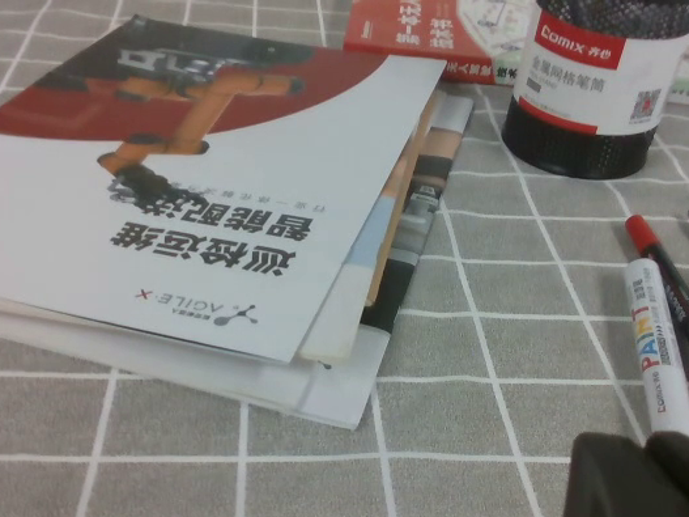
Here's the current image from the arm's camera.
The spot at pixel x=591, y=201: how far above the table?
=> ~0.0 cm
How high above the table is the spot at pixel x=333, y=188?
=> ~2.0 cm
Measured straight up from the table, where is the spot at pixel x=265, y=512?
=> ~0.0 cm
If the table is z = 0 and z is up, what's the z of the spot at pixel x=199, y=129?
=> ~1.6 cm
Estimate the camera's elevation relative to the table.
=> ~20.9 cm
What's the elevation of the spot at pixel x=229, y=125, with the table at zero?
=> ~1.6 cm
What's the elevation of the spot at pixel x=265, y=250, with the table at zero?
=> ~2.0 cm
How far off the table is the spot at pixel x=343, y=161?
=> ~1.9 cm
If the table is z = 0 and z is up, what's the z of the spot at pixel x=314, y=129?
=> ~1.7 cm
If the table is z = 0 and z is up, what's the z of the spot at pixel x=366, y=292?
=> ~2.2 cm
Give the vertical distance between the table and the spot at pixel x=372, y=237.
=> ~2.1 cm
